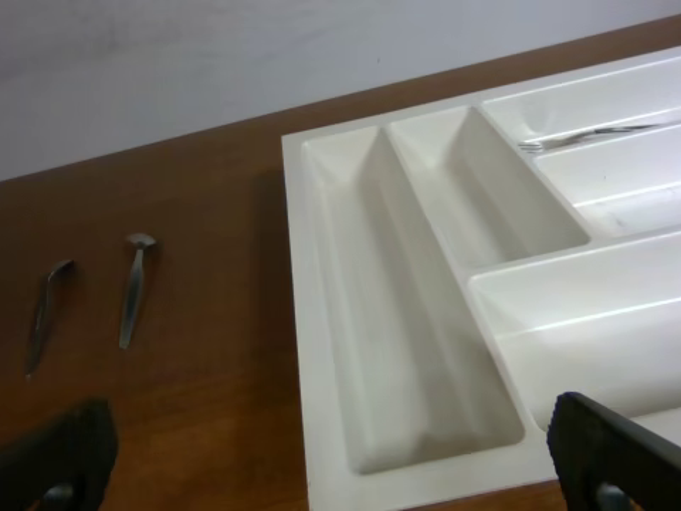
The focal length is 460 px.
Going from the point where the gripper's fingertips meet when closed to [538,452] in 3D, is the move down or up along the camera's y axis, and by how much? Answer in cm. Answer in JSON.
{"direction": "down", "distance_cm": 5.0}

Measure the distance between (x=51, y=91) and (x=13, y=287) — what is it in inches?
11.00

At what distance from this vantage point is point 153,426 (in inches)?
10.81

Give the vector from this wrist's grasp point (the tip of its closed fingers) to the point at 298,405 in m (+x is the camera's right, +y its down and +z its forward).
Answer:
(-0.023, 0.053, 0.172)

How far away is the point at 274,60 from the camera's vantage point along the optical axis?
57.9 cm

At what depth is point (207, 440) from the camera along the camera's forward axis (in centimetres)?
26.1

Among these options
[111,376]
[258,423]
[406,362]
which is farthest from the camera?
[111,376]

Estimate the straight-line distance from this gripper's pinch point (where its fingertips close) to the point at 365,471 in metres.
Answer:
0.165

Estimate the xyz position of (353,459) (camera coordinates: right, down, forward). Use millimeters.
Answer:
(7, 108, 244)

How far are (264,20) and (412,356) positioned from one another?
0.455 m

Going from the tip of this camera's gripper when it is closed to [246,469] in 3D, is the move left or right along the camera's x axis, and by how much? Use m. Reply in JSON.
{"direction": "left", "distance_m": 0.049}

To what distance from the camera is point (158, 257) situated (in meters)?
0.404

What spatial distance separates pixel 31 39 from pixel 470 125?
19.91 inches

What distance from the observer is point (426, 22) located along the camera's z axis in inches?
22.74

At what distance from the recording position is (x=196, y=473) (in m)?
0.247

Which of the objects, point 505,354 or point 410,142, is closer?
point 505,354

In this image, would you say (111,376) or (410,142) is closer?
(111,376)

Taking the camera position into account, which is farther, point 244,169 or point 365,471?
point 244,169

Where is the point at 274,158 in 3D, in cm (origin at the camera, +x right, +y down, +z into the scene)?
(-7.2, -10.6, 50.3)

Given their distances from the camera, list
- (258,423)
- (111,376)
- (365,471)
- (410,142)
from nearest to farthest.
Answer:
1. (365,471)
2. (258,423)
3. (111,376)
4. (410,142)

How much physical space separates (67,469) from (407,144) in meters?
0.391

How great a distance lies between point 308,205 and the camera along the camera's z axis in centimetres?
35.3

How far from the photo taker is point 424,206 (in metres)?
0.334

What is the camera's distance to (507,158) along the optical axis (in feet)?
1.176

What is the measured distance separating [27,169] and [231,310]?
45.6 centimetres

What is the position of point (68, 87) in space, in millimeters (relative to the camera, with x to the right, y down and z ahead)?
(-334, -207, 560)

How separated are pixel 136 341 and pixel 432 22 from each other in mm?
507
